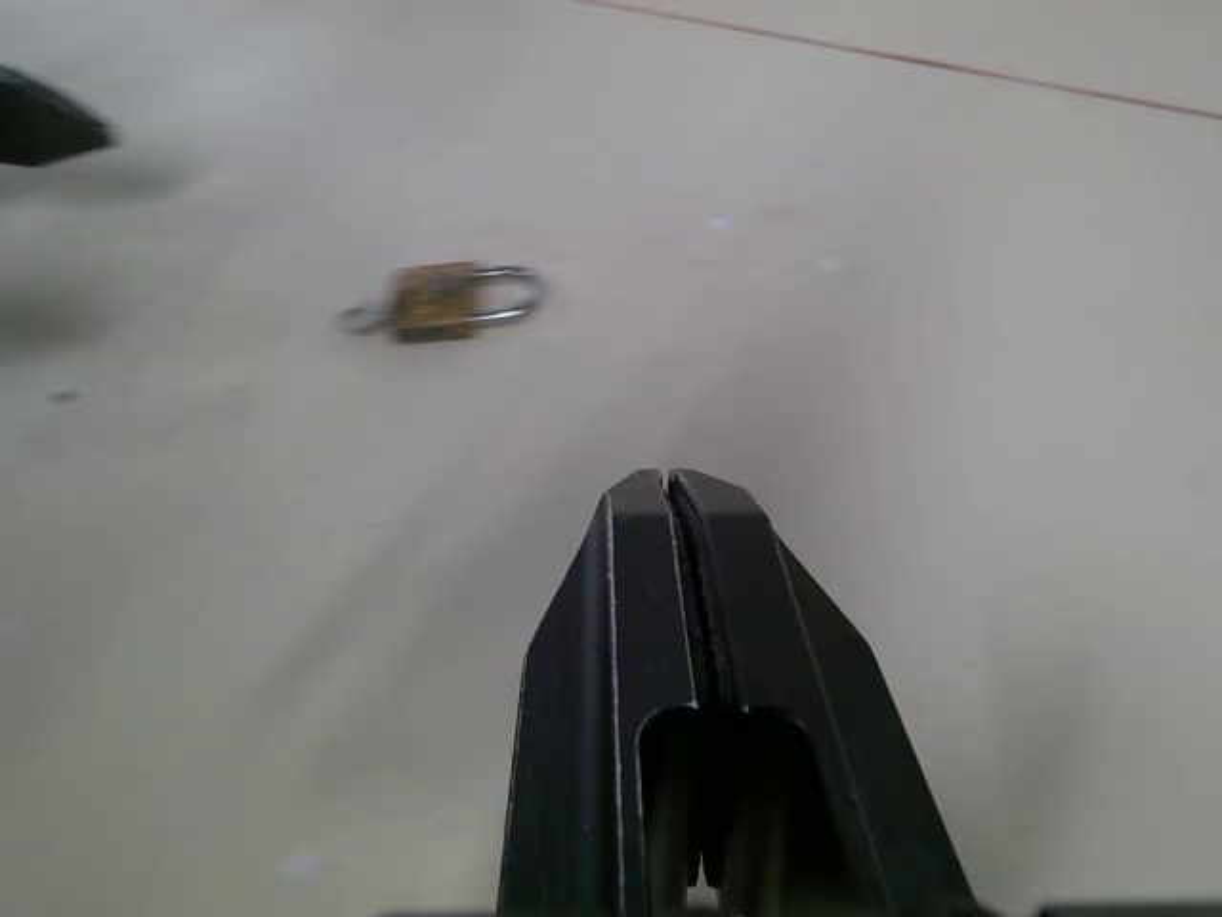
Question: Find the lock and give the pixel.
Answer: 459,300

